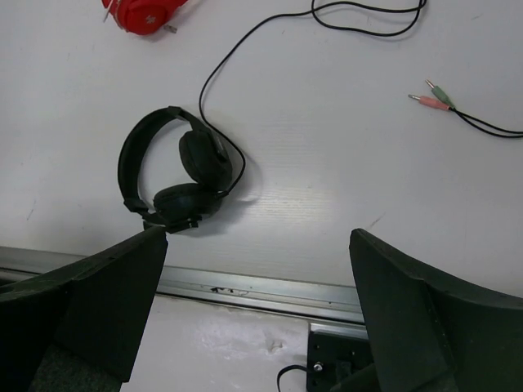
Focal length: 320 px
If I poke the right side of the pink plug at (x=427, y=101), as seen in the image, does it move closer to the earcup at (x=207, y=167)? Yes.
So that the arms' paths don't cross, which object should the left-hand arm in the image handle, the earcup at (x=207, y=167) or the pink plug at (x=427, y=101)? The earcup.
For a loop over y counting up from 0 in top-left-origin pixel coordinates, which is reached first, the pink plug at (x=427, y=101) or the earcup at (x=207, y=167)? The pink plug.
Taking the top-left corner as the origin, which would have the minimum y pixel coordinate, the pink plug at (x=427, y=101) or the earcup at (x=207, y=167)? The pink plug.
